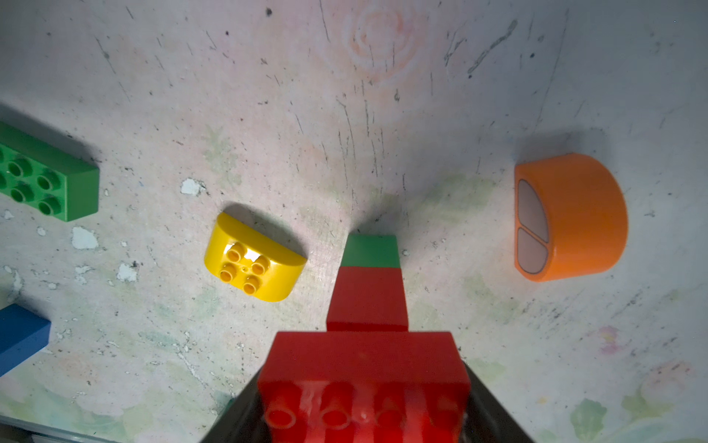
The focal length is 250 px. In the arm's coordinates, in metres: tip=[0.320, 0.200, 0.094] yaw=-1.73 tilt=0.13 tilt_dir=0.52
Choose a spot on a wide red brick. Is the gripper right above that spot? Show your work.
Wide red brick: at (364, 364)
Where the gripper would land: (368, 261)
Error right in the picture ≈ 0.003 m
Error up in the picture ≈ 0.024 m, after correcting for the viewing angle (in raw pixels, the point is below the landing spot)
Picture right, in the arm's axes = (cos(yaw), sin(yaw)) = (cos(-1.73), sin(-1.73)) = (-0.159, -0.987)
Picture up, in the arm's axes = (-sin(yaw), cos(yaw)) = (0.987, -0.159)
Move = error right · picture right + error up · picture up = 0.003 · (-0.159, -0.987) + 0.024 · (0.987, -0.159) = (0.023, -0.007) m
New position = tip + move = (0.320, 0.200) + (0.023, -0.007) = (0.343, 0.193) m
Distance to move = √(0.023² + (-0.007)²) = 0.024 m
Lined up (within 0.02 m)? 0.024 ≥ 0.02, so no
